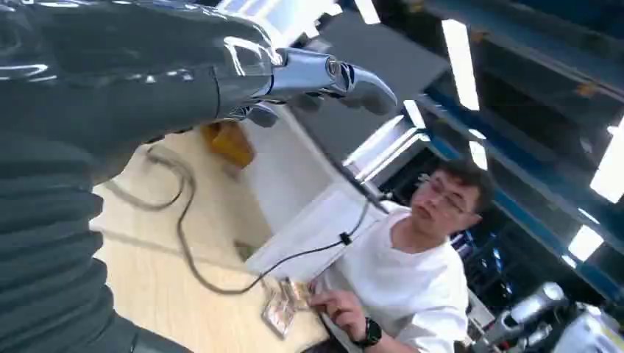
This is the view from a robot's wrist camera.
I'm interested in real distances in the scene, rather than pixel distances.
range the point at 109,257 to the point at 549,289 ... 2177 millimetres
the point at 549,289 z-depth ... 1777 millimetres
the point at 322,248 depth (from camera) ... 636 millimetres
camera range to the point at 109,257 ... 366 millimetres
